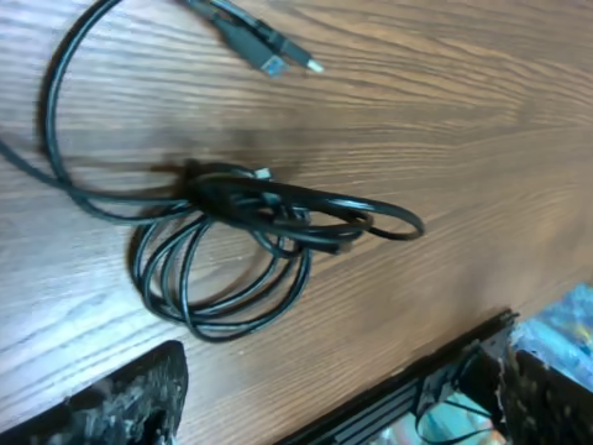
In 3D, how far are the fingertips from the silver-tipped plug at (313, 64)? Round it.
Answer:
Roughly 21 centimeters.
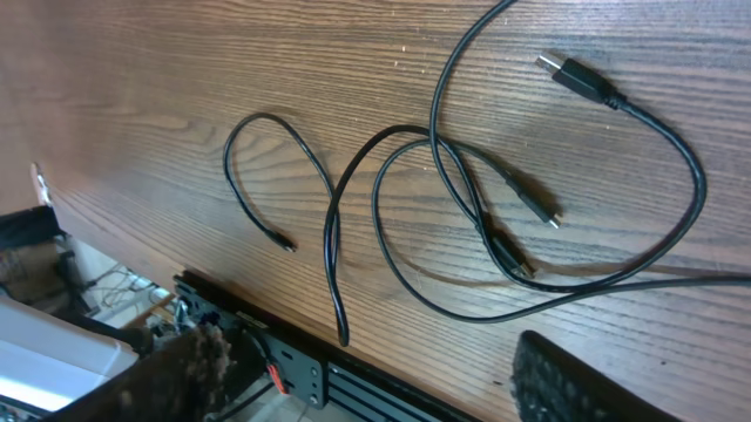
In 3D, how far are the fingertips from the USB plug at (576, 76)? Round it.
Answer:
Roughly 17 centimeters.
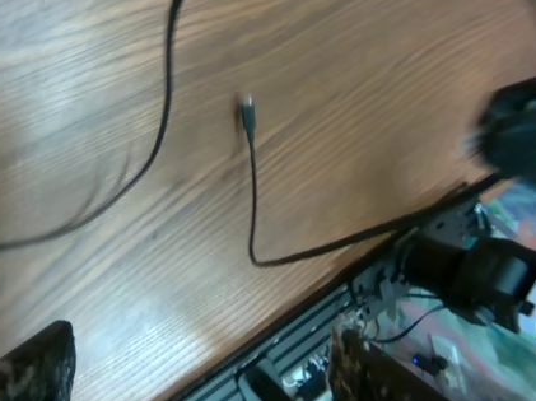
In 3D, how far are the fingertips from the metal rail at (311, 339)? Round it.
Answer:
Roughly 43 centimeters.
